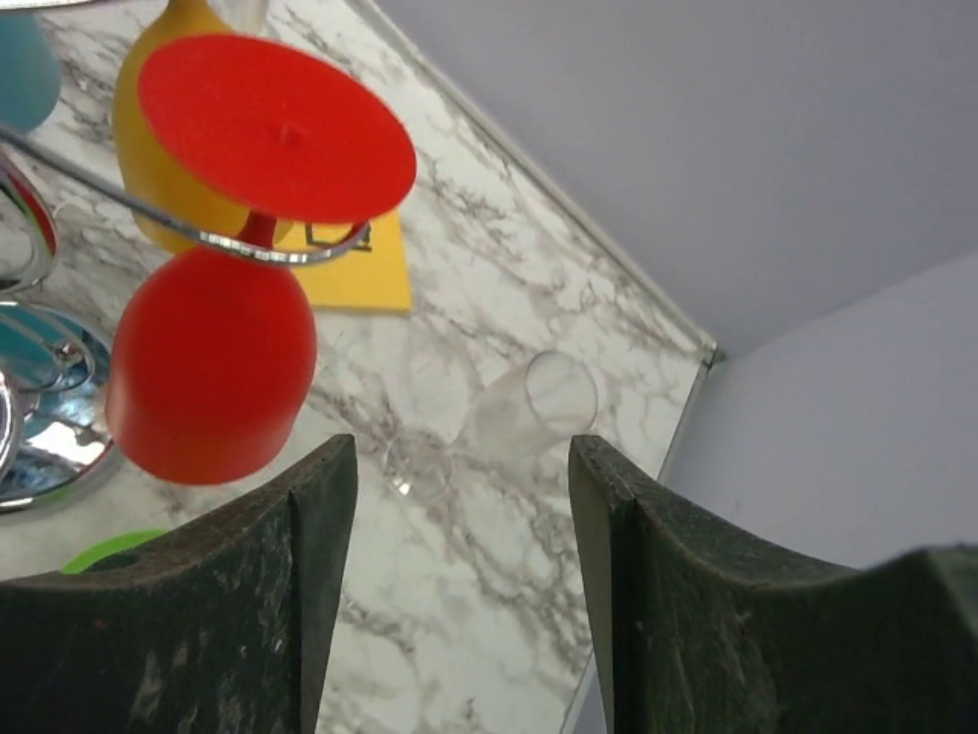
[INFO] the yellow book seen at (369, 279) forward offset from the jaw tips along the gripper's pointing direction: 33 cm.
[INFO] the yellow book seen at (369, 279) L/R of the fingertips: Left.
